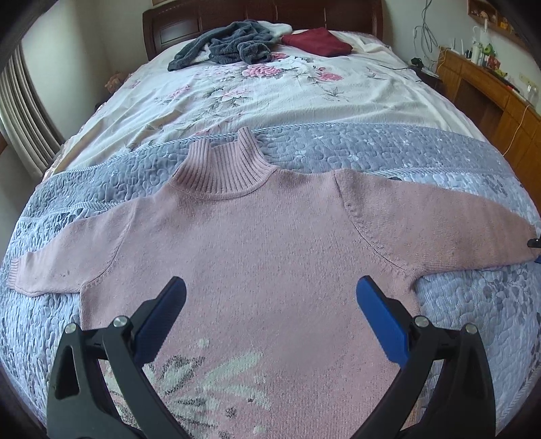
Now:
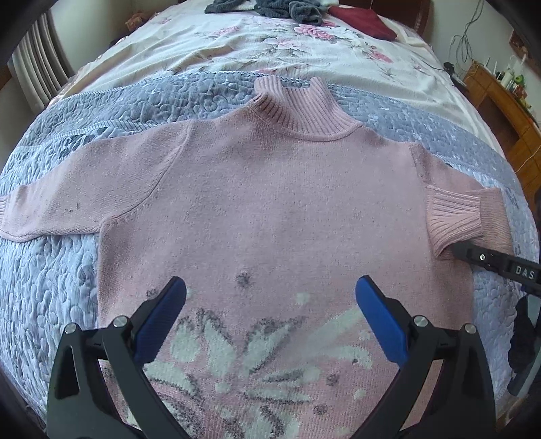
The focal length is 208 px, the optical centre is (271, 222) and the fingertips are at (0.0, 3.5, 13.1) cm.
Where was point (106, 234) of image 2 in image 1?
[83, 294]
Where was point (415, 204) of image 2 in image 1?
[336, 241]
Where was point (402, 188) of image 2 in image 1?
[319, 227]
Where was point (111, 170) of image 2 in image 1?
[87, 244]
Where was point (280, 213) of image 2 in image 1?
[192, 274]
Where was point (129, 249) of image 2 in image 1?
[98, 303]
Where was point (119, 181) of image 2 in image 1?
[92, 254]
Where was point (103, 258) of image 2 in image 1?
[83, 310]
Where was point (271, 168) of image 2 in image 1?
[192, 233]
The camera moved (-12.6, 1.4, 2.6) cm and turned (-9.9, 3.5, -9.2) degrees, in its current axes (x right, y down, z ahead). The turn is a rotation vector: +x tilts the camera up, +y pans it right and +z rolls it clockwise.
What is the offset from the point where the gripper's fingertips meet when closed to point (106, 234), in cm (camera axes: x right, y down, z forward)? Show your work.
Same point in image 1: (83, 294)
Lens distortion: too large to triangulate
Estimated depth ≈ 16.3 cm
Right of the camera ≈ -17.0 cm
Down from the camera ≈ 1.3 cm
Offset = (right, down, depth) - fingertips = (-17.0, 1.3, 16.3) - (0.0, 3.5, 13.1) = (-17.0, -2.2, 3.2) cm
Between the fingers? no
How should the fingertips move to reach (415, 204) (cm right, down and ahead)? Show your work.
Same point in image 1: (336, 241)
Lens distortion: too large to triangulate
Estimated depth ≈ 22.3 cm
Right of the camera ≈ 18.6 cm
Down from the camera ≈ -2.2 cm
Offset = (right, down, depth) - fingertips = (18.6, -2.2, 22.3) - (0.0, 3.5, 13.1) = (18.6, -5.7, 9.2) cm
Between the fingers? no
